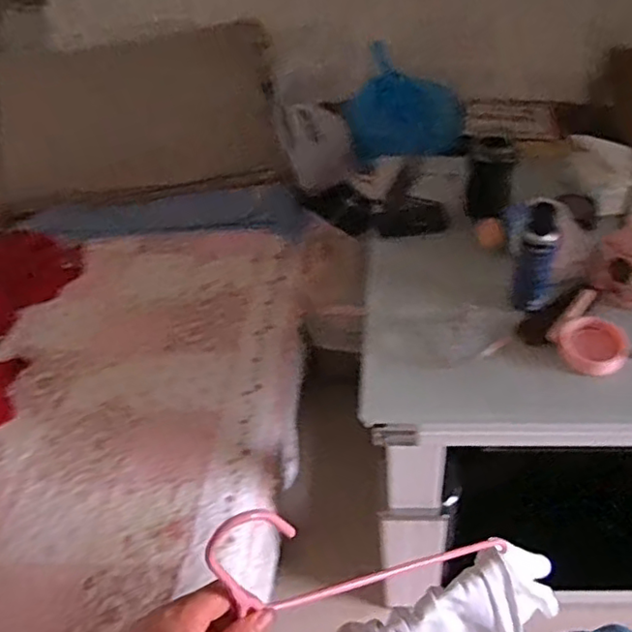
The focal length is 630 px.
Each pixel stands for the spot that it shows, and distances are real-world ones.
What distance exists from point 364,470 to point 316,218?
2.033ft

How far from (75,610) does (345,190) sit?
40.39 inches

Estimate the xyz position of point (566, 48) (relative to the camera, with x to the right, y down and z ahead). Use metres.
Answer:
(0.633, -0.663, 1.574)

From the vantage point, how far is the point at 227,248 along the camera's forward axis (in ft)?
5.00

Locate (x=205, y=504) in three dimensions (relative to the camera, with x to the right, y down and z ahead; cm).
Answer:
(-17.6, 31.4, 104.8)

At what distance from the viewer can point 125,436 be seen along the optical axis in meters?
1.16

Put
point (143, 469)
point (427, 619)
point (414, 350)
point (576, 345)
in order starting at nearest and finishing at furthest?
point (427, 619)
point (576, 345)
point (414, 350)
point (143, 469)

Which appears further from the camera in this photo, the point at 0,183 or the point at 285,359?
the point at 0,183

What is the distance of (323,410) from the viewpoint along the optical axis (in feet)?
4.95

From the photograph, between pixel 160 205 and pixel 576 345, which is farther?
pixel 160 205

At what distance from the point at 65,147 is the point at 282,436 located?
92.1 cm

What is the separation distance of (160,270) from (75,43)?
2.091ft

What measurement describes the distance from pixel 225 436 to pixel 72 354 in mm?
386

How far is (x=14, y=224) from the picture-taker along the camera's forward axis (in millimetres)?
1601

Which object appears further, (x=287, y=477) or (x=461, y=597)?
(x=287, y=477)

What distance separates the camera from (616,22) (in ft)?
4.78

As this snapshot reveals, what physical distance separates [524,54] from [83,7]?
1.09 meters

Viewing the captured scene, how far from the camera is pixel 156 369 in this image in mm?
1246

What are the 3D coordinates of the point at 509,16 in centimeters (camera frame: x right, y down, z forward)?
(49.2, -74.1, 160.0)

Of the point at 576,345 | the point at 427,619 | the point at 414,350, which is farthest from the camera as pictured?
the point at 414,350

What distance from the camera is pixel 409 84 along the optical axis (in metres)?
1.49

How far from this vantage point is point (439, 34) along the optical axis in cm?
169.0

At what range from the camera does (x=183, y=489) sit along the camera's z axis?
1065mm
